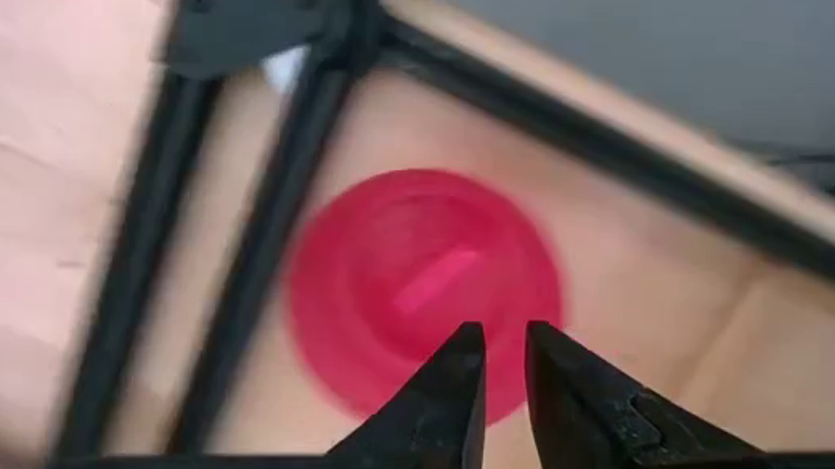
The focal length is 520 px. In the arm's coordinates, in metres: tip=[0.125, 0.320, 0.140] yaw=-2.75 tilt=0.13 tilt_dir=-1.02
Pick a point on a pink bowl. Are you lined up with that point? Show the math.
Pink bowl: at (411, 278)
Going straight down, the gripper lands at: (492, 231)
Gap right in the image ≈ -0.040 m
Gap up in the image ≈ -0.024 m
Image right, in the arm's axes = (cos(yaw), sin(yaw)) = (cos(-2.75), sin(-2.75)) = (-0.924, -0.382)
Image up, in the arm's axes = (-sin(yaw), cos(yaw)) = (0.382, -0.924)
Move = gap right × image right + gap up × image up = -0.040 × (-0.924, -0.382) + (-0.024) × (0.382, -0.924) = (0.028, 0.037) m
Target = tip + move = (0.125, 0.320) + (0.028, 0.037) = (0.153, 0.357) m
Length of the move = √(0.028² + 0.037²) = 0.046 m
Lined up (within 0.02 m)? 0.046 ≥ 0.02, so no
